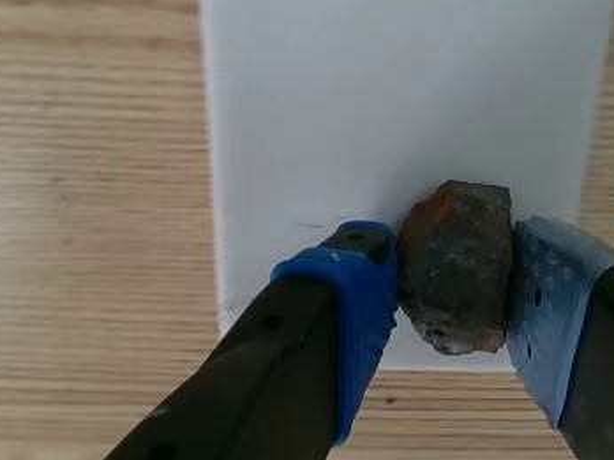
Q1. How long would a straight line from the spot at pixel <6, 374> to the spot at pixel <595, 11> be in centimeters? Say it as you would aloud.
A1. Thirteen centimetres

Q2. Tell me how far into the scene the spot at pixel <369, 408> sits, measured from the camera. Answer in centimeters. Say it as you would aloud.
A2. Fourteen centimetres

Q3. For this image, is the spot at pixel <36, 140> less than 7 centimetres away from the camera? Write 1 for yes and 0 for no.
A3. 0

Q4. Tell me the distance between the camera and the spot at pixel <367, 11>. Answer in centimeters. Say it as you would aloud.
A4. Ten centimetres

Q5. What's the distance from my viewpoint to the spot at pixel <39, 372> in centimeters? Say it as you would aloud.
A5. Fifteen centimetres

Q6. Which is nearer in depth, the spot at pixel <6, 374> or the spot at pixel <595, 11>?
A6. The spot at pixel <595, 11>

Q7. Not the pixel distance, the real one: how far is the spot at pixel <369, 408> from the spot at pixel <36, 140> in centimeters? Say it as you would aloud.
A7. Eight centimetres

Q8. Estimate depth: the spot at pixel <194, 307>. Answer in centimeters. Say it as you would aloud.
A8. Fourteen centimetres

